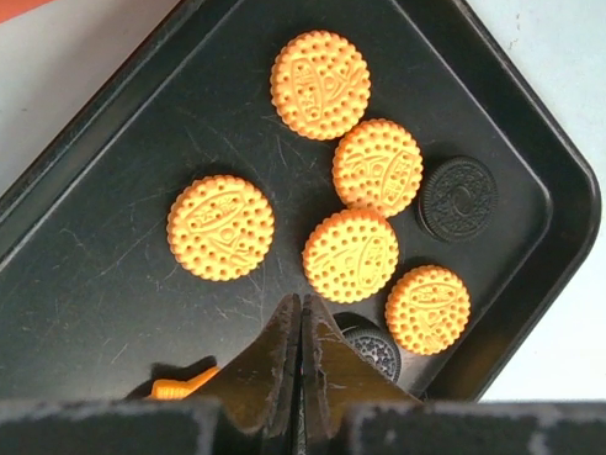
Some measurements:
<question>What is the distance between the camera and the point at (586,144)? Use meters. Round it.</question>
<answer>0.32 m</answer>
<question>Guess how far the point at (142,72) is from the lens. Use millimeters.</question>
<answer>218 mm</answer>
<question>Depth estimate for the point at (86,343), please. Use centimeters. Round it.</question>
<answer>24 cm</answer>
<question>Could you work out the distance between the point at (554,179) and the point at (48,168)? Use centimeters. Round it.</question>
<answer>26 cm</answer>
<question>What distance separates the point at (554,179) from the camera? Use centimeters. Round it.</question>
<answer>30 cm</answer>
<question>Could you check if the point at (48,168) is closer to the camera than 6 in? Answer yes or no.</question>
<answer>no</answer>
